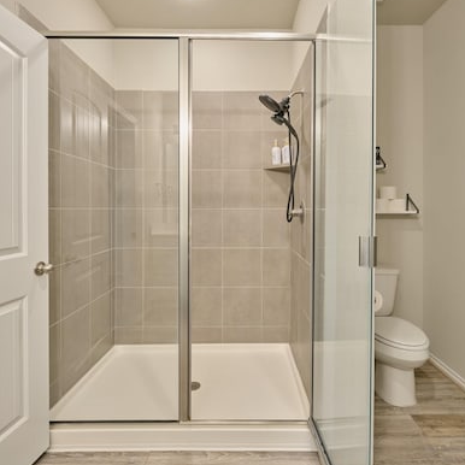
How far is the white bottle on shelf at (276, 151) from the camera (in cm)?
245.3
